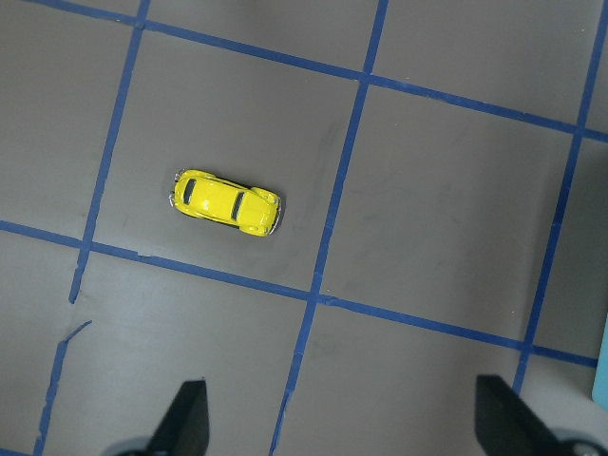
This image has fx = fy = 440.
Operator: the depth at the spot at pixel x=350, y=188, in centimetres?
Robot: In this image, the depth of the spot at pixel x=350, y=188 is roughly 46.6 centimetres.
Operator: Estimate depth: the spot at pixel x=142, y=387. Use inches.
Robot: The depth of the spot at pixel x=142, y=387 is 18.4 inches.
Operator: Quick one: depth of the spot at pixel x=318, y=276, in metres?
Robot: The spot at pixel x=318, y=276 is at a depth of 0.468 metres.
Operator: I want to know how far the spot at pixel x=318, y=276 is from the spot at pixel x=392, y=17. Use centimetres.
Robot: The segment joining the spot at pixel x=318, y=276 and the spot at pixel x=392, y=17 has a length of 28.5 centimetres.
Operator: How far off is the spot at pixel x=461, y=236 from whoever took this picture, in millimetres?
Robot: From the viewpoint of this photo, the spot at pixel x=461, y=236 is 469 millimetres away.
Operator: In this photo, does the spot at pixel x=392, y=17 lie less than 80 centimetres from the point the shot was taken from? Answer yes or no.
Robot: yes
